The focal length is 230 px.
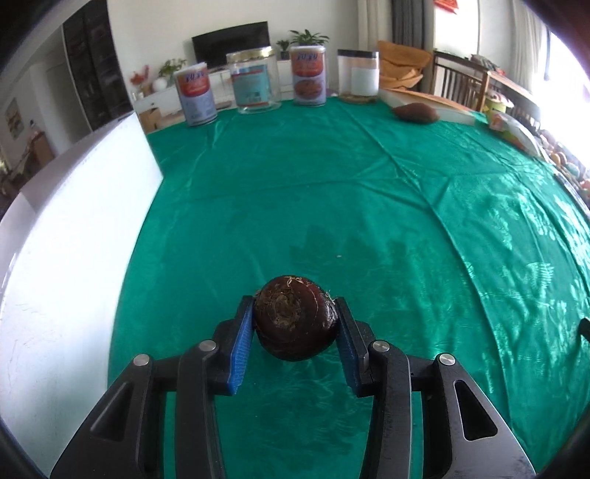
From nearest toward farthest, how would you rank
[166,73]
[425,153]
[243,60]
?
[425,153] → [243,60] → [166,73]

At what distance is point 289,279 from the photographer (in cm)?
10.9

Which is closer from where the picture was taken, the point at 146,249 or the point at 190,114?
the point at 146,249

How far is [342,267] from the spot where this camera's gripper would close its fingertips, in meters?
0.043

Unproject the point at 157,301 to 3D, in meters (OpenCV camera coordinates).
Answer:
(-0.099, 0.042, 0.142)

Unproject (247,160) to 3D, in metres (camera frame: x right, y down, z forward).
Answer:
(-0.052, -0.098, 0.248)

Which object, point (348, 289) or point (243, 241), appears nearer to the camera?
point (348, 289)

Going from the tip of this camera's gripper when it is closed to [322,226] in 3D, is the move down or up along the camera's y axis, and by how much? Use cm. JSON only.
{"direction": "up", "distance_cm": 4.9}

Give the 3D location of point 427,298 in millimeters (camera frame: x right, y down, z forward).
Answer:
(89, 36, 128)

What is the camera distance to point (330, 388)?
4.03 inches

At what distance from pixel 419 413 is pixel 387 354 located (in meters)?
0.068

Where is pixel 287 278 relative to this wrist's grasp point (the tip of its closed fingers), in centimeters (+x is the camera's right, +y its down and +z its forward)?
(-0.2, -1.8, -2.1)

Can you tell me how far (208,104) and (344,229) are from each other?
1.143 ft

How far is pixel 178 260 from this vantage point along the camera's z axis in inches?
6.46

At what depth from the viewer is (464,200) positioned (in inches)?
7.21

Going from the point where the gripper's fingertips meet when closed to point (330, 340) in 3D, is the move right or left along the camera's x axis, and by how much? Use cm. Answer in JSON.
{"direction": "right", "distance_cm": 1.8}

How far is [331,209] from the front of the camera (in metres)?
0.185

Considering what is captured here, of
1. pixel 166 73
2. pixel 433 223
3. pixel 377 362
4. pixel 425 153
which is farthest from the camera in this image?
pixel 166 73

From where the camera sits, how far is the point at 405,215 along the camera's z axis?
0.575ft

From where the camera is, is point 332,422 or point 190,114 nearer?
point 332,422

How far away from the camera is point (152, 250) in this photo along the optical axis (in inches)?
6.82

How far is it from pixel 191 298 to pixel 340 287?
10.0cm

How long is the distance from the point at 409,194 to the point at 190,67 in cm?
39.6

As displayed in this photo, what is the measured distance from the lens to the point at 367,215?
17.8cm

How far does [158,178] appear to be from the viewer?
0.768 feet

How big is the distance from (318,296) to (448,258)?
0.116 meters

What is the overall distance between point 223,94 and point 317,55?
7.916 ft
